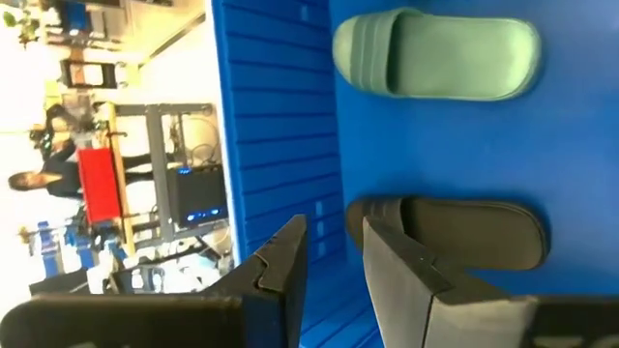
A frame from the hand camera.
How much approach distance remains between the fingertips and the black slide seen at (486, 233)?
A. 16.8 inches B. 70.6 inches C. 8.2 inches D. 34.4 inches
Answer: C
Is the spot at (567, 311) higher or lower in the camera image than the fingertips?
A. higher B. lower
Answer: B
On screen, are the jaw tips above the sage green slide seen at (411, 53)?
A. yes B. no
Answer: B
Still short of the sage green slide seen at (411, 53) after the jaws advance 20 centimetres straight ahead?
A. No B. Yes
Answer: B
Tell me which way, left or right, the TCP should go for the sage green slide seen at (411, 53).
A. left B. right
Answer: B
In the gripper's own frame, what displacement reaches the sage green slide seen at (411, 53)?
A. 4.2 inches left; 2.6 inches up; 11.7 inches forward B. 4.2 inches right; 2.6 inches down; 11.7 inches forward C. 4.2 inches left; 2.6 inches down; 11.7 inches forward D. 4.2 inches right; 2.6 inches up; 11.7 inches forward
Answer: D
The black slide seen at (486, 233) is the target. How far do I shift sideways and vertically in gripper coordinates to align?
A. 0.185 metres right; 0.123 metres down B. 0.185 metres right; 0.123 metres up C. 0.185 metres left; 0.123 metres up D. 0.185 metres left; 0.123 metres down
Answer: A
